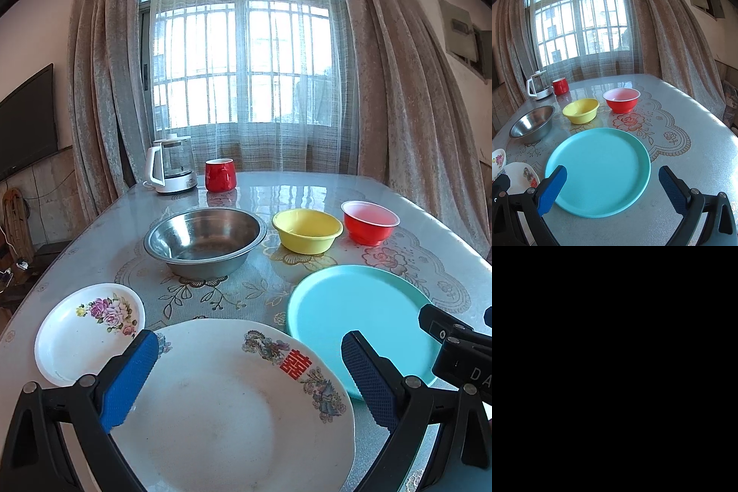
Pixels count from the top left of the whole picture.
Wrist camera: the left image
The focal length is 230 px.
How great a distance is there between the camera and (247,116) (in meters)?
1.077

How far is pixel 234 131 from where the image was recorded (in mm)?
1051

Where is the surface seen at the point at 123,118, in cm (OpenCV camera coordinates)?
(-55.3, -59.2, 83.2)

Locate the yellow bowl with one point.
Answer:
(306, 231)

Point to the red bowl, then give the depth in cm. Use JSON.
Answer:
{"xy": [371, 223], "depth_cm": 34.1}

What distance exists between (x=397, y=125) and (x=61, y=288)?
1.241 metres

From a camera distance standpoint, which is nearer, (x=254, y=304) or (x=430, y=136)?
(x=254, y=304)

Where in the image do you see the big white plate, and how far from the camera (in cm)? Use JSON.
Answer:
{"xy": [221, 408], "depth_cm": 15.1}

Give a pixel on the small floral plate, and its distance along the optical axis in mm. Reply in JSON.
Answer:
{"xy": [88, 329], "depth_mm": 222}

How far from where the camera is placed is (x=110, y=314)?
243mm

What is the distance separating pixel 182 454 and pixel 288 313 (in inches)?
6.77

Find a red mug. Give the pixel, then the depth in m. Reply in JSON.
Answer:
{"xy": [220, 174], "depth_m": 0.605}

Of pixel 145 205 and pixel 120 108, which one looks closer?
pixel 145 205

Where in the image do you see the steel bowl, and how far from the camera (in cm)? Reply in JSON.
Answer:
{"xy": [206, 242], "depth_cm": 38.1}

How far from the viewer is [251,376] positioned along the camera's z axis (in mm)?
171

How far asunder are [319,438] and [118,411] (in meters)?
0.130

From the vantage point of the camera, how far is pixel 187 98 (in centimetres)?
112.9

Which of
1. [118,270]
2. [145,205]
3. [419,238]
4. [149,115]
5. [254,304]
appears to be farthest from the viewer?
[149,115]

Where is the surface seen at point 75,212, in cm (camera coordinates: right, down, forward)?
(-108.6, -24.0, 118.4)

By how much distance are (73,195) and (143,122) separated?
67.7 centimetres

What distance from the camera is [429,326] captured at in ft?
0.370

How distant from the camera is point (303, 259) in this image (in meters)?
0.347

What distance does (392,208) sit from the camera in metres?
0.557
